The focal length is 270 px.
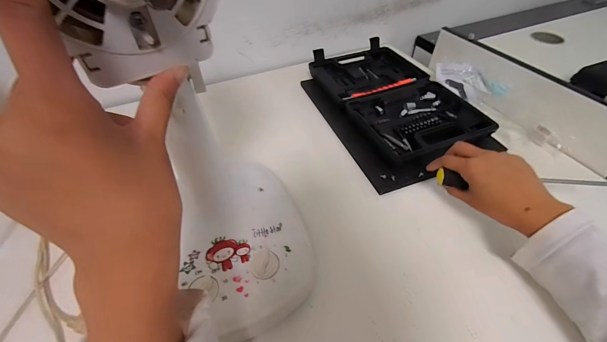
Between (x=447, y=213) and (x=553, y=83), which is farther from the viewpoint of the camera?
(x=553, y=83)

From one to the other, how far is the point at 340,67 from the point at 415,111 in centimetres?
20.1

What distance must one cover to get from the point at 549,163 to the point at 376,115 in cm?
30.6

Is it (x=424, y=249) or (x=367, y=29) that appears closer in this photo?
(x=424, y=249)

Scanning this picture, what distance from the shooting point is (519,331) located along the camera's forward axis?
0.942 feet

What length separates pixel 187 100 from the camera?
24.3 cm

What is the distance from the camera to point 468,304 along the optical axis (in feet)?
1.01

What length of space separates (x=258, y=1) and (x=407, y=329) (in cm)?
65.1

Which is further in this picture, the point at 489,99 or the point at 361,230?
the point at 489,99

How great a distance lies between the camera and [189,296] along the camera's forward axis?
217 millimetres

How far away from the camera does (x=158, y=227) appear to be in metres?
0.14

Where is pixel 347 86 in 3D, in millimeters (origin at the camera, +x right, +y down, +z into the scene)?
(92, -176, 575)

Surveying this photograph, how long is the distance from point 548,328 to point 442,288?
0.348 feet

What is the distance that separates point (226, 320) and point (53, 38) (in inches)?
9.70

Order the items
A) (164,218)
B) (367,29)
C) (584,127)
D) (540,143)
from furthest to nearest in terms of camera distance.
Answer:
(367,29) → (540,143) → (584,127) → (164,218)

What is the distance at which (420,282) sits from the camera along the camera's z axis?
32.6 cm

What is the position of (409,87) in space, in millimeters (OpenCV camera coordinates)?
(209, -164, 542)

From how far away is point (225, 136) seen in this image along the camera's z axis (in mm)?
468

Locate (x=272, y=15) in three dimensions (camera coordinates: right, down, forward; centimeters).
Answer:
(-7.1, -35.2, 62.1)

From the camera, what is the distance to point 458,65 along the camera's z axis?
574 millimetres

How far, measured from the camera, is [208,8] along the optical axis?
6.33 inches

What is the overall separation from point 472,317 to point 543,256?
9.6 centimetres

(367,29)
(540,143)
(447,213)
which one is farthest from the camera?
(367,29)
